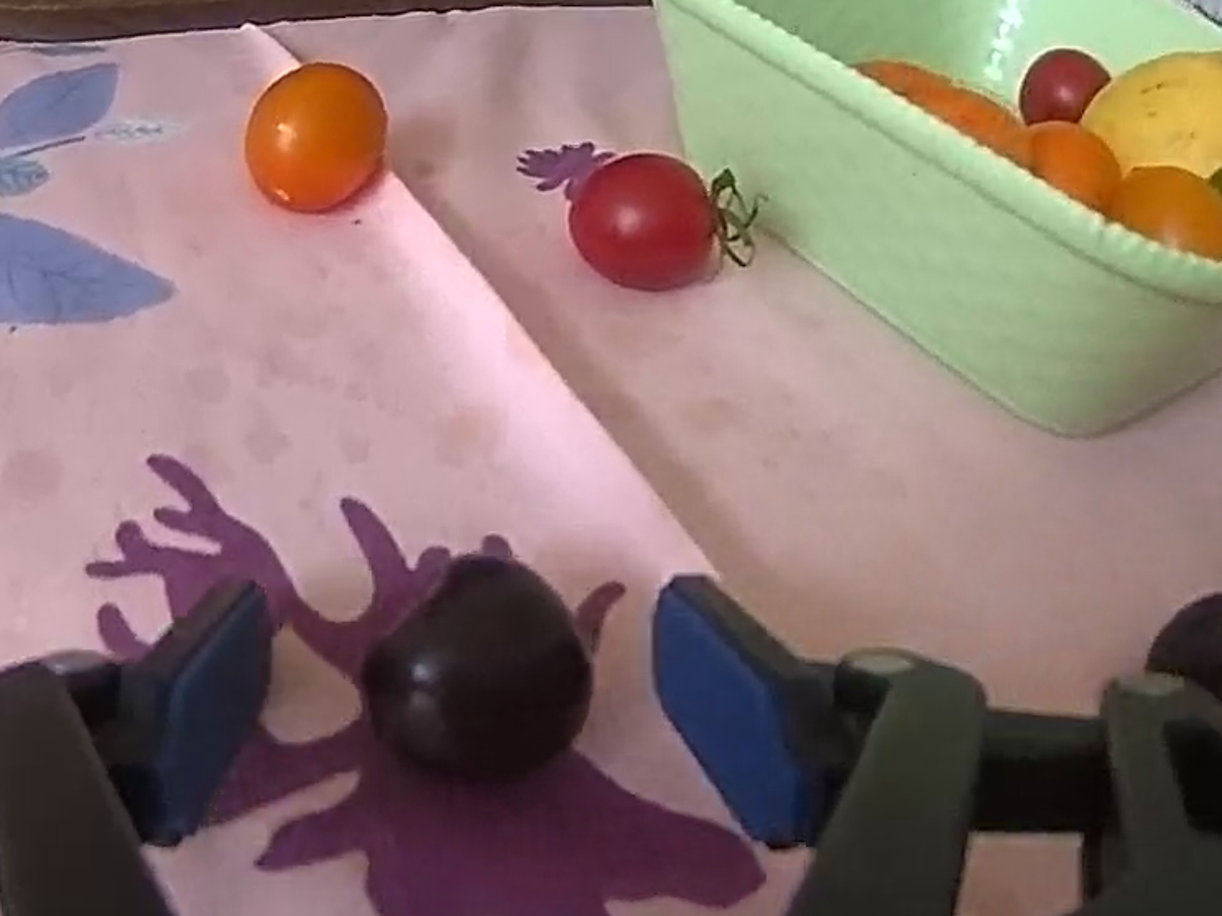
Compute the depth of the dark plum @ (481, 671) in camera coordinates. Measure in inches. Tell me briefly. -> Maybe 5.7 inches.
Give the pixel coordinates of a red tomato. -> (642, 222)
